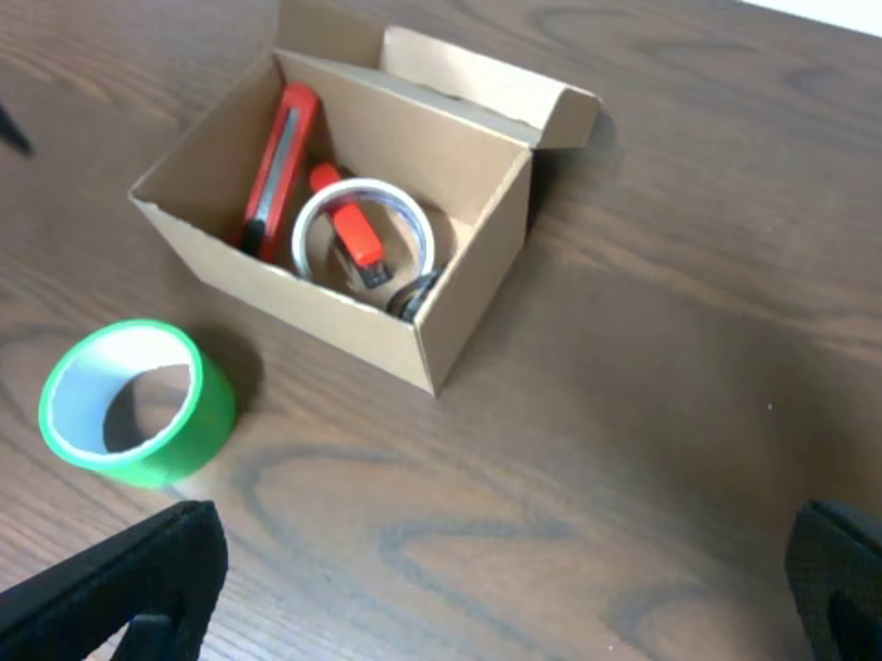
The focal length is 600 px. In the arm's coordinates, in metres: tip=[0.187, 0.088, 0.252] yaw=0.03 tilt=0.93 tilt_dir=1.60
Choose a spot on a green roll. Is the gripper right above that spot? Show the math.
Green roll: pixel (133, 347)
Going straight down, the gripper lands at: (501, 623)
Gap right in the picture: about -0.229 m
Gap up in the picture: about 0.151 m
Picture right, in the arm's axes = (cos(yaw), sin(yaw)) = (cos(0.03), sin(0.03)) = (1.000, 0.030)
Picture up, in the arm's axes = (-sin(yaw), cos(yaw)) = (-0.030, 1.000)
Move = gap right * picture right + gap up * picture up = -0.229 * (1.000, 0.030) + 0.151 * (-0.030, 1.000) = (-0.234, 0.144) m
Goal = tip + move = (0.187, 0.088) + (-0.234, 0.144) = (-0.047, 0.232) m
Distance to move = sqrt((-0.234)^2 + 0.144^2) = 0.275 m
Lined up (within 0.02 m)? 0.275 >= 0.02, so no
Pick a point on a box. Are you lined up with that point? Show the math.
Box: pixel (440, 116)
Going straight down, the gripper lands at: (501, 623)
Gap right in the picture: about -0.040 m
Gap up in the picture: about 0.281 m
Picture right, in the arm's axes = (cos(yaw), sin(yaw)) = (cos(0.03), sin(0.03)) = (1.000, 0.030)
Picture up, in the arm's axes = (-sin(yaw), cos(yaw)) = (-0.030, 1.000)
Move = gap right * picture right + gap up * picture up = -0.040 * (1.000, 0.030) + 0.281 * (-0.030, 1.000) = (-0.048, 0.280) m
Goal = tip + move = (0.187, 0.088) + (-0.048, 0.280) = (0.139, 0.368) m
Distance to move = sqrt((-0.048)^2 + 0.280^2) = 0.284 m
Lined up (within 0.02 m)? 0.284 >= 0.02, so no
